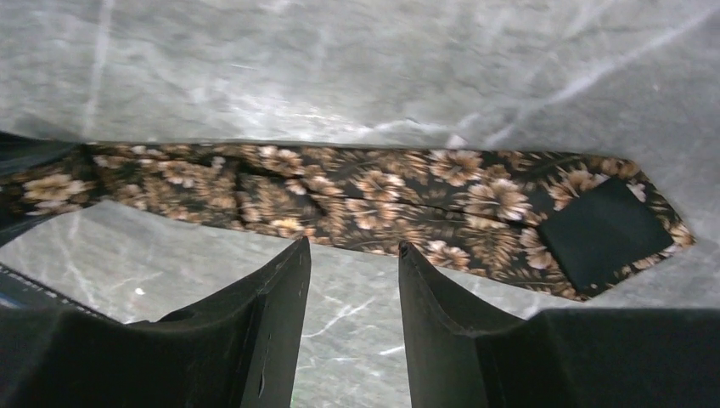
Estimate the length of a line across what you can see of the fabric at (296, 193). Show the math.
True span ≈ 38.8 cm
Edges: (43, 164), (693, 240)
Span in the image = √((693 − 43)² + (240 − 164)²) = 654 px
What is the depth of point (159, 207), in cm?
27.0
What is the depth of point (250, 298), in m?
0.085
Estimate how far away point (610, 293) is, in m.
0.191
